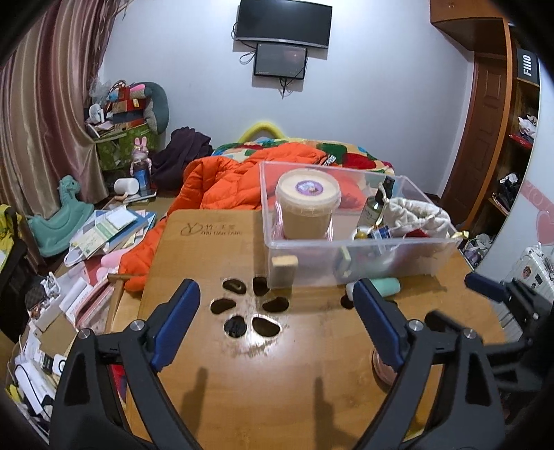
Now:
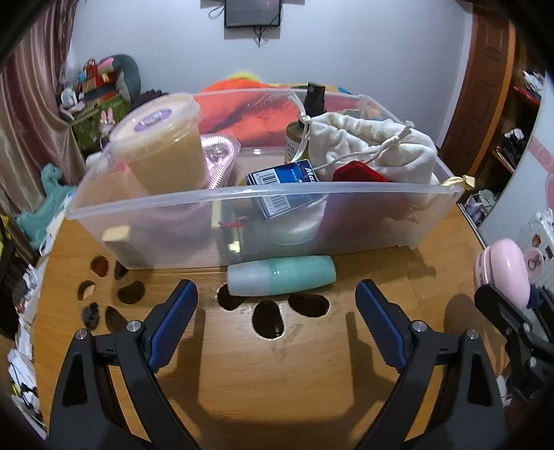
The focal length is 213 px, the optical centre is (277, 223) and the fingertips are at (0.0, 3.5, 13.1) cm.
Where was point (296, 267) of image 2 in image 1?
[383, 284]
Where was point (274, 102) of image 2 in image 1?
[349, 178]
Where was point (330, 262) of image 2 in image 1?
[397, 281]
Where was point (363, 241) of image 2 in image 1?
[409, 270]
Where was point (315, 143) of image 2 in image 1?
[389, 214]
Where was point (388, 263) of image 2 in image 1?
[421, 283]
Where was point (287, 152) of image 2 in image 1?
[365, 216]
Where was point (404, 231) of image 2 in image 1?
[429, 264]
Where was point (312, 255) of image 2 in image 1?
[387, 277]
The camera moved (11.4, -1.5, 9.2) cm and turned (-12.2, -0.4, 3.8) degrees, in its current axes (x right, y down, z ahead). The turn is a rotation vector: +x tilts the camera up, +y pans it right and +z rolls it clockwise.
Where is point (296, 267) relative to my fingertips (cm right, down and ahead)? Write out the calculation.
Match in image 1: (383, 284)
Lens distortion: too large to triangulate
Depth: about 13.4 cm
Right of the camera = (x - centre x) * depth / focal length = (296 - 277) * 13.4 / 213 = 1.2 cm
Down from the camera = (y - centre y) * depth / focal length = (267 - 223) * 13.4 / 213 = 2.8 cm
From the fingertips = (right, down, depth) - fingertips = (1.2, 2.8, 13.4) - (0.0, 3.5, 13.1) = (1.2, -0.7, 0.3) cm
Would closing now pinch that exact spot? yes
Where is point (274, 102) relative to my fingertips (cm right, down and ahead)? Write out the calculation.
Match in image 1: (349, 178)
Lens distortion: too large to triangulate
Depth: about 19.8 cm
Right of the camera: about -0.3 cm
Down from the camera: about -12.7 cm
From the fingertips = (right, down, depth) - fingertips = (-0.3, -12.7, 19.8) - (0.0, 3.5, 13.1) = (-0.3, -16.2, 6.7) cm
Would closing now pinch that exact spot? no
